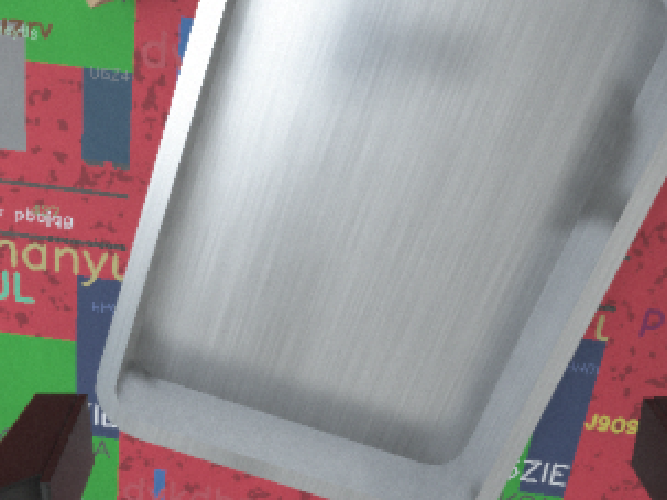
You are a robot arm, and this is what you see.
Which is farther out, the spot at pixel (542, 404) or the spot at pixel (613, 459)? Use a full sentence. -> Comparing the spot at pixel (613, 459) and the spot at pixel (542, 404), the more distant object is the spot at pixel (613, 459).
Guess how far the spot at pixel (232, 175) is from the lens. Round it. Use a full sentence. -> From where the picture was taken, the spot at pixel (232, 175) is about 31 centimetres away.
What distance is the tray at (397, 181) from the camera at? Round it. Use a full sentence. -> By my estimate, the tray at (397, 181) is 31 centimetres from the camera.
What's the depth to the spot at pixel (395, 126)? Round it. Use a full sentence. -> By my estimate, the spot at pixel (395, 126) is 31 centimetres from the camera.
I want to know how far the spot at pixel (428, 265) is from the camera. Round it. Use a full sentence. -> The distance between the lens and the spot at pixel (428, 265) is 32 centimetres.
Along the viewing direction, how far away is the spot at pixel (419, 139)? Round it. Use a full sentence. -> The spot at pixel (419, 139) appears at a camera distance of 31 centimetres.
